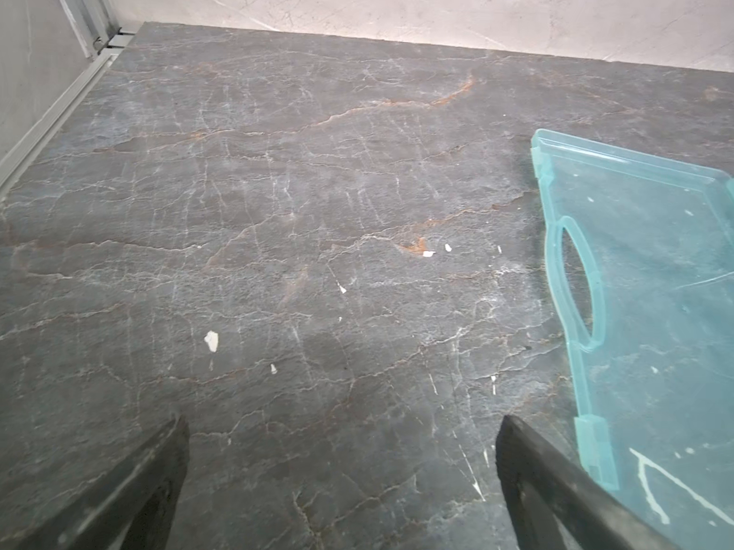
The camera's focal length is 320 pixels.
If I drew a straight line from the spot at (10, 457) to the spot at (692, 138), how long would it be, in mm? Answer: 501
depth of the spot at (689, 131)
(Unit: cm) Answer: 30.6
